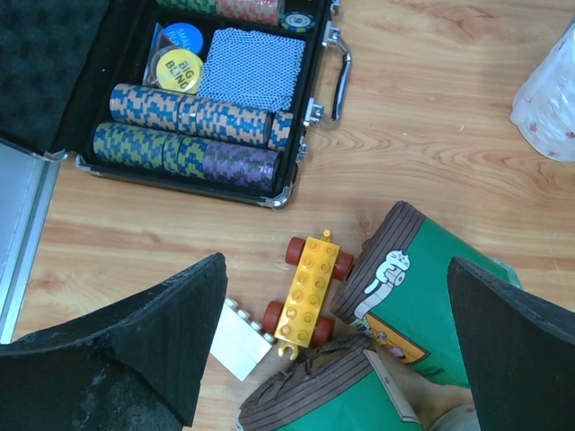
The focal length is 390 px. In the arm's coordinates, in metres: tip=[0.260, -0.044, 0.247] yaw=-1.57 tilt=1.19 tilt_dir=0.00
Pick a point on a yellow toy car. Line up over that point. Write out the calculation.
Yellow toy car: pixel (295, 322)
Spot straight below the gripper: (332, 302)
Error right in the image: about -0.032 m
Error up in the image: about -0.014 m
Image right, in the arm's axes = (cos(yaw), sin(yaw)) = (cos(-1.57), sin(-1.57)) = (0.001, -1.000)
Image up, in the arm's axes = (-sin(yaw), cos(yaw)) = (1.000, 0.001)
Move = error right * image right + error up * image up = -0.032 * (0.001, -1.000) + (-0.014) * (1.000, 0.001) = (-0.014, 0.032) m
Target = tip + move = (0.260, -0.044) + (-0.014, 0.032) = (0.246, -0.012) m
Distance to move = sqrt((-0.014)^2 + 0.032^2) = 0.035 m
Lined up before moving (within 0.02 m)? 0.035 >= 0.02, so no
